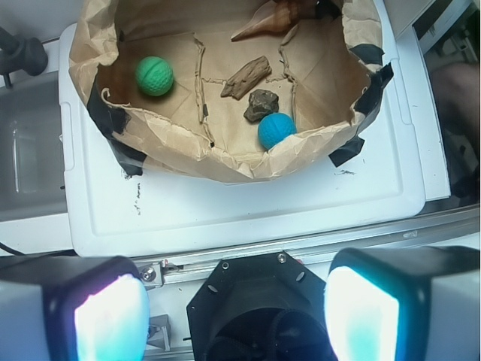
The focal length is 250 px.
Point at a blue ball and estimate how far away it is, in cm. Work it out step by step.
Pixel: (275, 130)
Edges: (258, 138), (291, 118)
Span in pixels = √((291 − 258)² + (138 − 118)²) = 39 px
Actual span ≈ 3.9 cm
Distance from the camera = focal length × actual span ÷ span in pixels = 250 × 3.9 ÷ 39 = 25.0 cm
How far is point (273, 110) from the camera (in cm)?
27.6
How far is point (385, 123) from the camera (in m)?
0.28
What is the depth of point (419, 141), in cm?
28.0
